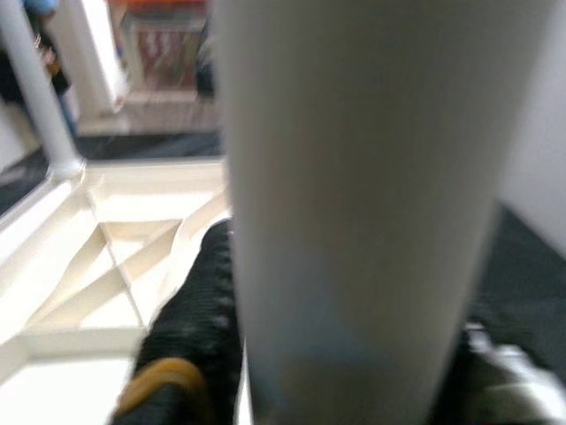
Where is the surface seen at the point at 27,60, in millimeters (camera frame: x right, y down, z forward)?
(-351, -200, 480)

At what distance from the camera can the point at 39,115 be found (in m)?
0.51

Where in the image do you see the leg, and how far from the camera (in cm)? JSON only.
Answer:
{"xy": [354, 194], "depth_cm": 5.3}

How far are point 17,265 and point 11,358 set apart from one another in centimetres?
13.2

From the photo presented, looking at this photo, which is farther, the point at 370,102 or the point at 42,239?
the point at 42,239

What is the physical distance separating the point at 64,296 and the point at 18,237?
0.12 m

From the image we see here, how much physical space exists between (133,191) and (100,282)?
8.25 inches

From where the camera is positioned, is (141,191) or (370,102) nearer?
(370,102)

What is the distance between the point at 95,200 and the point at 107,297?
0.21 meters

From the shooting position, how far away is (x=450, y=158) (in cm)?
5.0

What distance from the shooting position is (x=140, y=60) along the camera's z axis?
107.1 cm

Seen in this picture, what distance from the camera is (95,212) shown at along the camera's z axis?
0.47 meters

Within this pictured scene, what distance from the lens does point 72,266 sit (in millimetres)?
381

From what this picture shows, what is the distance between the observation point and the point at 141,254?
37.2 cm

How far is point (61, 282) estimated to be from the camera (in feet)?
1.18

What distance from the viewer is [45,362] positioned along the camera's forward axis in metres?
0.28

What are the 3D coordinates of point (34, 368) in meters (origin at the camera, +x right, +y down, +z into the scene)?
(-0.199, 0.126, 0.280)

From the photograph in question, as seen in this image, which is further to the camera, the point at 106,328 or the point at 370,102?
the point at 106,328
